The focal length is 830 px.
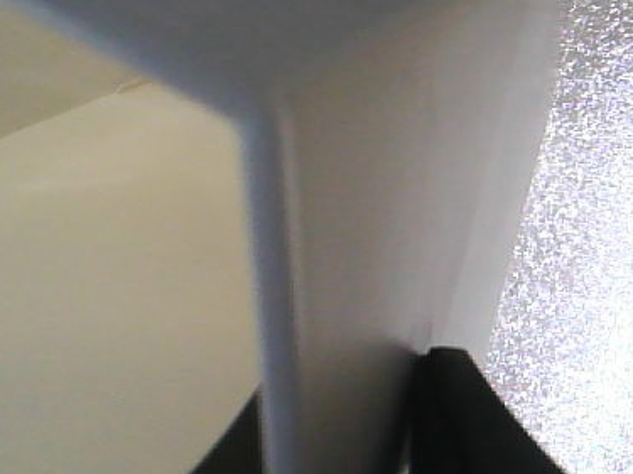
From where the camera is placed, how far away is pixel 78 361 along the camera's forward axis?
305 millimetres

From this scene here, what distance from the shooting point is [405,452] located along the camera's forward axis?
0.122m

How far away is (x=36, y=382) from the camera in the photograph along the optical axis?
0.957 ft

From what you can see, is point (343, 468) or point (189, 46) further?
point (343, 468)

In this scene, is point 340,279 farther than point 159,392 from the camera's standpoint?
No

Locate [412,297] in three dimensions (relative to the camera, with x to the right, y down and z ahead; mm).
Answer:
(12, 8, 106)

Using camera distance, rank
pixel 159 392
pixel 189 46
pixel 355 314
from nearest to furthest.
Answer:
pixel 189 46 → pixel 355 314 → pixel 159 392

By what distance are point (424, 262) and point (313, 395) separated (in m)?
0.032

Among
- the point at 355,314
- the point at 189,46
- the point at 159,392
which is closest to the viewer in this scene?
the point at 189,46

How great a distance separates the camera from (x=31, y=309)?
1.091 ft

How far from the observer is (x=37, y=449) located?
26.4 centimetres

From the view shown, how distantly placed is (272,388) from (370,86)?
3.1cm

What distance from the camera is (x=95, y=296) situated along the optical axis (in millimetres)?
351

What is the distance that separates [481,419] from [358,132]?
0.041 m

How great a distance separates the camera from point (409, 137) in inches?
3.28

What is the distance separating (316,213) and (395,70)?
0.018m

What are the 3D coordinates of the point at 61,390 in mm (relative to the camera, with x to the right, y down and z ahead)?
(-85, 51, 290)

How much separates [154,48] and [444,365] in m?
0.065

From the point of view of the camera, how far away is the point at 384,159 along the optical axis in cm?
7.7

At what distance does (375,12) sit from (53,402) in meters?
0.244

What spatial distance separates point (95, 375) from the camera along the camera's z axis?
0.984ft

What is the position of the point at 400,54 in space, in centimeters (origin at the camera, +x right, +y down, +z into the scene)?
(0.7, -1.6, 7.3)
